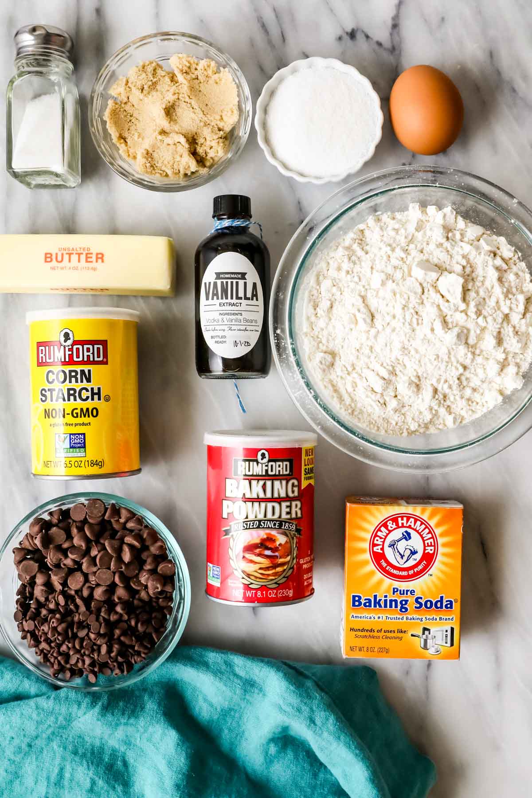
Prompt: Determine whether the glass salt shaker at (x=43, y=111) is located at a distance greater than 27 inches from the camera. True or false?
Response: False.

Prompt: Could you estimate how far the spot at pixel (x=117, y=468) is from the camera? Round it.
Response: Approximately 18 inches.

Prompt: What's the distance to the vanilla extract bottle at (x=231, y=295) from the camera position? Round it.
Response: Approximately 18 inches.

Prompt: Where along the depth axis is the cornstarch container at (x=84, y=393), counting from the camera? Round it.
Response: Approximately 18 inches.

Prompt: For this image, determine the depth of the spot at pixel (x=35, y=624). Round it.
Response: Approximately 19 inches.

Prompt: Can you tell how far the baking powder can at (x=260, y=517) is from the camera? Round it.
Response: Approximately 18 inches.

Prompt: Could you work out the distance between the vanilla extract bottle at (x=231, y=295) and the baking powder can at (x=260, y=517)? Round it.
Response: Approximately 6 inches.

